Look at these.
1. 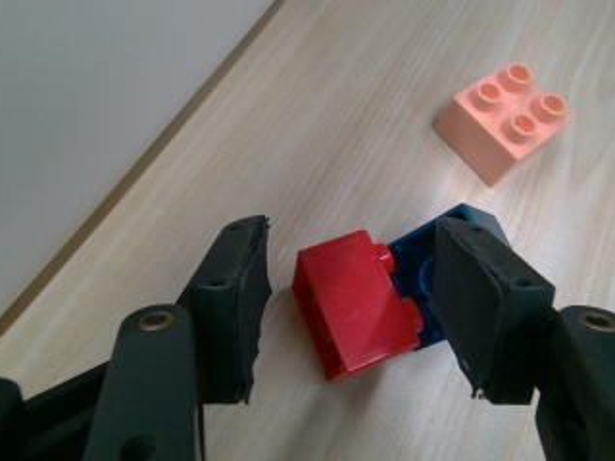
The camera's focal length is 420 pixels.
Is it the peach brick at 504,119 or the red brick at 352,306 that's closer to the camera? the red brick
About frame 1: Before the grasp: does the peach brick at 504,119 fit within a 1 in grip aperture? nope
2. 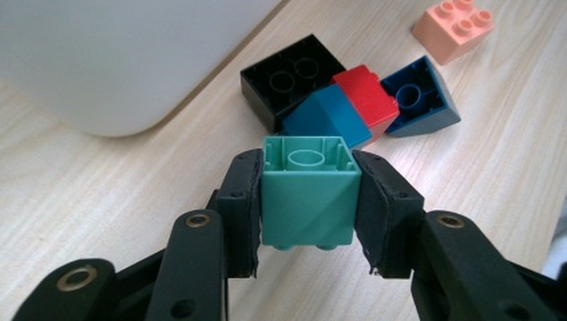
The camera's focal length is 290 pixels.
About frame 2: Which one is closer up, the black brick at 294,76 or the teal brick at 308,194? the teal brick
